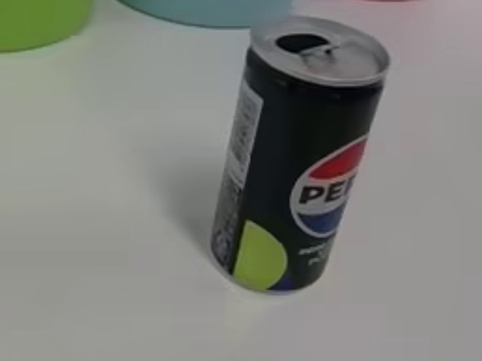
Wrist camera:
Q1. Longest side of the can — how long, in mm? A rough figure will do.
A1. 111 mm.

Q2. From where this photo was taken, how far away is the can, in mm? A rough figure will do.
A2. 259 mm.

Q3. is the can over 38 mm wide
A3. Yes.

